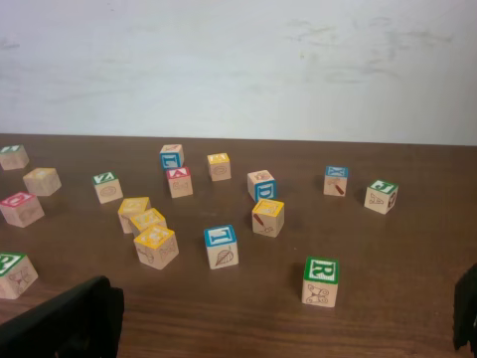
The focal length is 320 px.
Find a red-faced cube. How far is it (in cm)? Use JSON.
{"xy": [21, 209], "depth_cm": 39.7}
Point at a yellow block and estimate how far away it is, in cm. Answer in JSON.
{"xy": [268, 207], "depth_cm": 38.1}
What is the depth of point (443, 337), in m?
0.27
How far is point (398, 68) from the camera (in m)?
0.57
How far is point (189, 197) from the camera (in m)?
0.46
